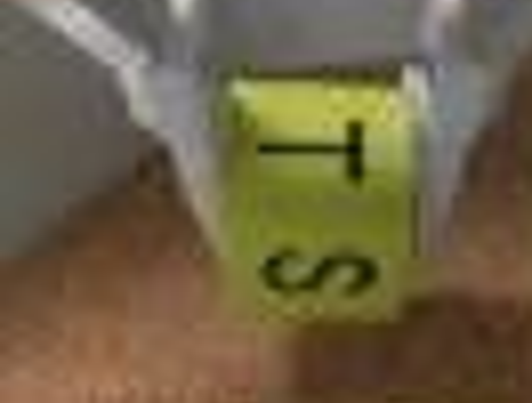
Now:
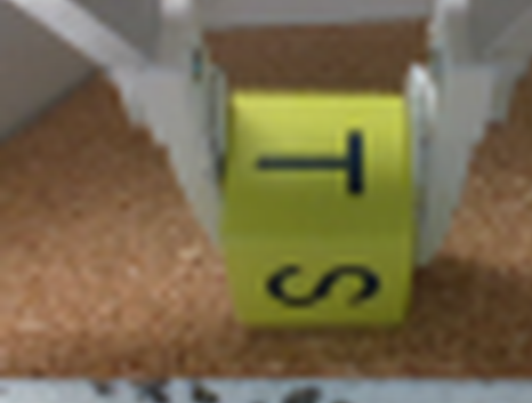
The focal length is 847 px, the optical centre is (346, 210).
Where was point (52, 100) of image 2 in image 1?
[146, 155]
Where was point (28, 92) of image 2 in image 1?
[122, 150]
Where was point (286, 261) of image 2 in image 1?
moved
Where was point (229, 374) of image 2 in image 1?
out of view
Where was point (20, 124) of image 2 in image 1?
[115, 181]
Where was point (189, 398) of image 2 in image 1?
out of view
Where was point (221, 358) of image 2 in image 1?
out of view
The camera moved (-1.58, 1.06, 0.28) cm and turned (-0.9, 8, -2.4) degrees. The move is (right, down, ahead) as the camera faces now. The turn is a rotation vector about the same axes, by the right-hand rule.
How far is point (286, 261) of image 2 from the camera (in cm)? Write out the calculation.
In image 1: it moved, so can't triangulate
Depth by eye ≈ 17.1 cm
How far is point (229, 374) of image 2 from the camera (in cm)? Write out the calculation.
In image 1: out of view, so can't triangulate
Depth by eye ≈ 17.1 cm
